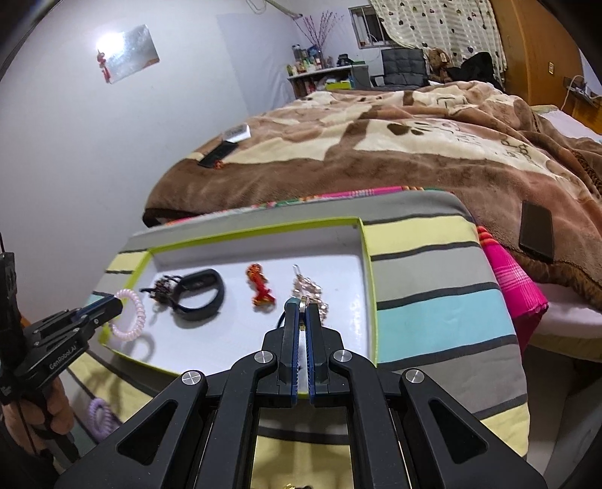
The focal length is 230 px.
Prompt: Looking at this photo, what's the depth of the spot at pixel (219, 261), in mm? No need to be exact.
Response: 262

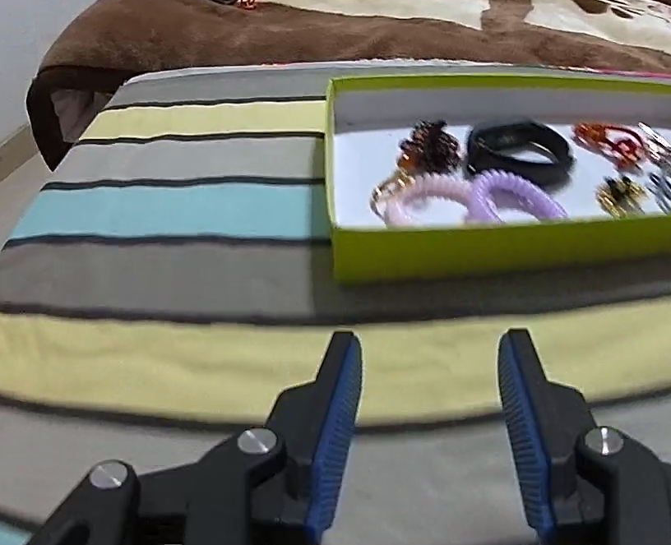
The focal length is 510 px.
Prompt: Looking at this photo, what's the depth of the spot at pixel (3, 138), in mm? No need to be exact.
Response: 1222

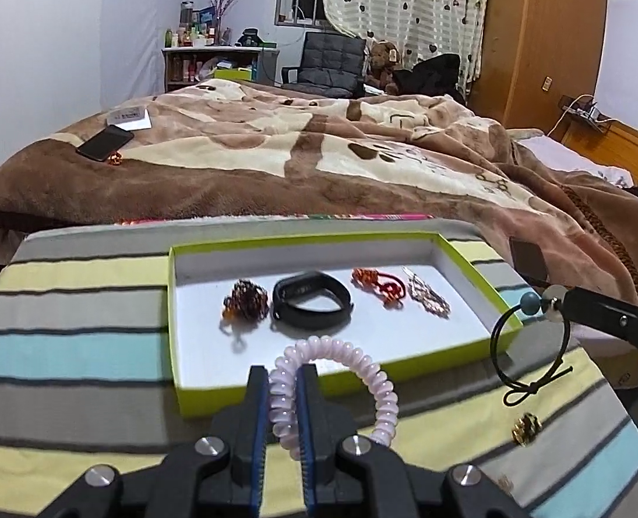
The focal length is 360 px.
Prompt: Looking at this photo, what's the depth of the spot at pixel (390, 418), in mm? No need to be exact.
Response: 125

